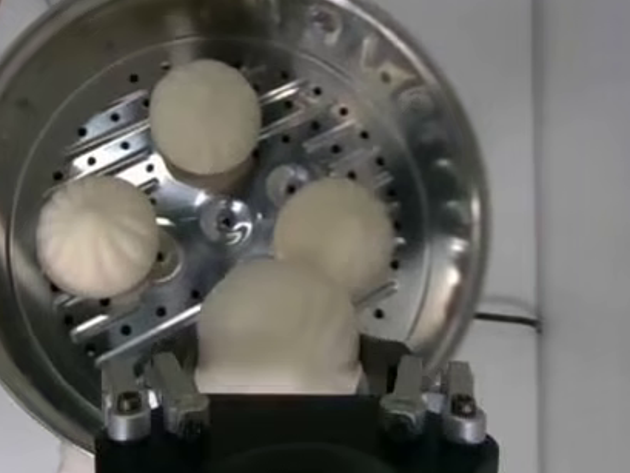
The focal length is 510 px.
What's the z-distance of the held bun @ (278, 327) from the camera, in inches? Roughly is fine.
About 9 in from the camera.

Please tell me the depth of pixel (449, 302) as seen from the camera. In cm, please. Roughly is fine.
Maybe 30 cm.

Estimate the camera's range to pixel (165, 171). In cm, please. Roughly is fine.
The depth is 34 cm.

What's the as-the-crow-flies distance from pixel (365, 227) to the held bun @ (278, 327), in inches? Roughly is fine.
I get 4 in.

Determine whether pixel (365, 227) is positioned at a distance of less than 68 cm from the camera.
Yes

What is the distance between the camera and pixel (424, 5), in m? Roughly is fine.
It's roughly 0.60 m from the lens.

